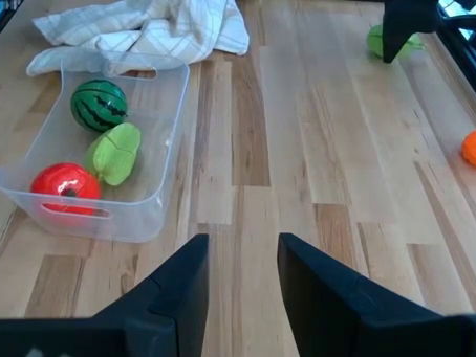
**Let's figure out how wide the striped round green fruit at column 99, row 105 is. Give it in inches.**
2.3 inches.

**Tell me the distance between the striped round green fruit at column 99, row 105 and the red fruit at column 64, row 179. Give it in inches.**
4.0 inches.

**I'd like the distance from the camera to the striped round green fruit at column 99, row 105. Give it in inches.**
14.2 inches.

